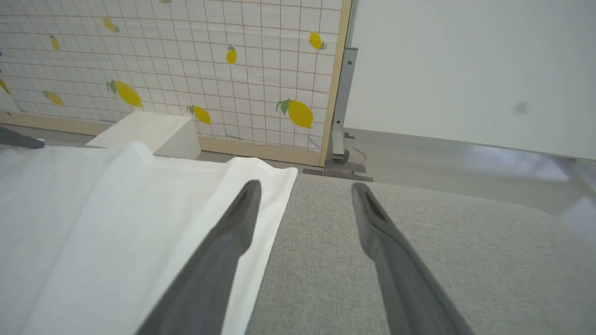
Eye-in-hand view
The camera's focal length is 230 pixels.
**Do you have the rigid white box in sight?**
Yes.

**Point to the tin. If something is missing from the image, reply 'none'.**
none

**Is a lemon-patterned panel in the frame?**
Yes.

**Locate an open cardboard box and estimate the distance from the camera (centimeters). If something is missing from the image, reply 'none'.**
none

